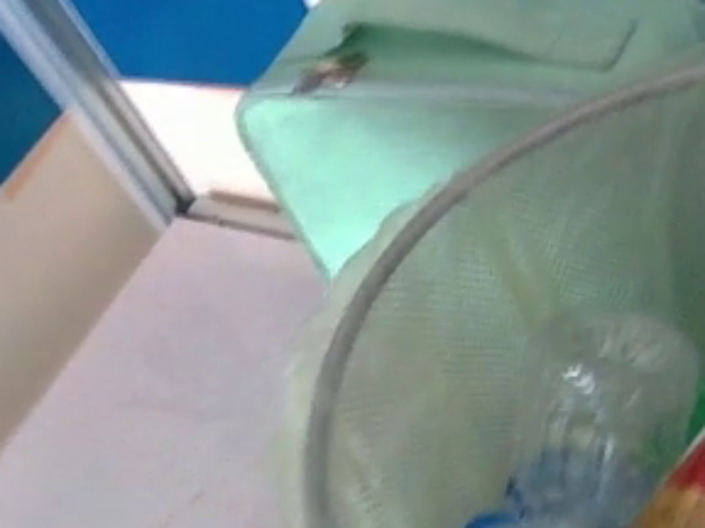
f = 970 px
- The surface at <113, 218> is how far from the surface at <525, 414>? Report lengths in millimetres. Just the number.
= 593
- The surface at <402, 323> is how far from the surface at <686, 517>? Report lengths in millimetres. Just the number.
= 113
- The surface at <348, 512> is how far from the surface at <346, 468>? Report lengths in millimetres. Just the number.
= 17
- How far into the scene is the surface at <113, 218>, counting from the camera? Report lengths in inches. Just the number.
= 34.9
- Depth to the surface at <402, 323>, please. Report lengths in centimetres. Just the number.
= 35.6
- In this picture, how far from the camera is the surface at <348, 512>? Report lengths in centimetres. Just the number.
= 29.5
